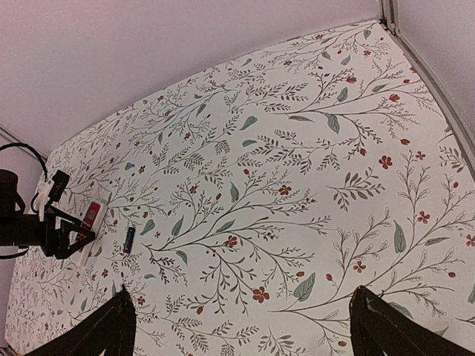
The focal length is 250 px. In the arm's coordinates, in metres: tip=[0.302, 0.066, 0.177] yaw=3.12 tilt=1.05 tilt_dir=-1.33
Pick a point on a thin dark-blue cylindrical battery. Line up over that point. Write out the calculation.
Thin dark-blue cylindrical battery: pixel (130, 233)
Going straight down, the gripper lands at: (313, 307)
Gap right in the picture ≈ -0.268 m
Gap up in the picture ≈ 0.119 m
Picture right, in the arm's axes = (cos(yaw), sin(yaw)) = (cos(3.12), sin(3.12)) = (-1.000, 0.022)
Picture up, in the arm's axes = (-sin(yaw), cos(yaw)) = (-0.022, -1.000)
Move = gap right × picture right + gap up × picture up = -0.268 × (-1.000, 0.022) + 0.119 × (-0.022, -1.000) = (0.265, -0.125) m
Target = tip + move = (0.302, 0.066) + (0.265, -0.125) = (0.567, -0.059) m
Length of the move = √(0.265² + (-0.125)²) = 0.293 m
Lined up before the move (within 0.02 m)? 0.293 ≥ 0.02, so no
